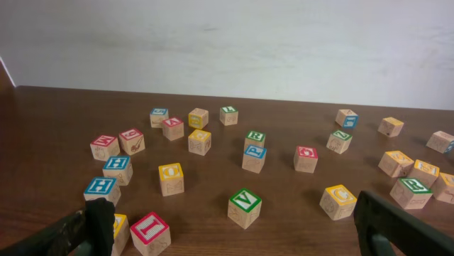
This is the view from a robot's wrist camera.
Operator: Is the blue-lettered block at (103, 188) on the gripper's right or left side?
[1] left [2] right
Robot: [1] left
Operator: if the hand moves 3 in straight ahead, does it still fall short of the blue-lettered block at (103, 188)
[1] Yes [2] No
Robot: [1] Yes
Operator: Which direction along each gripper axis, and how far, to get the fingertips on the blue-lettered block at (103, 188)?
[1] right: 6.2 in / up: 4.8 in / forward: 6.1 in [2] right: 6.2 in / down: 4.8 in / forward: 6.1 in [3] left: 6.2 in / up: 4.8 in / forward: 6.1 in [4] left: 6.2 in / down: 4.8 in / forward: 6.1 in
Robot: [4] left: 6.2 in / down: 4.8 in / forward: 6.1 in
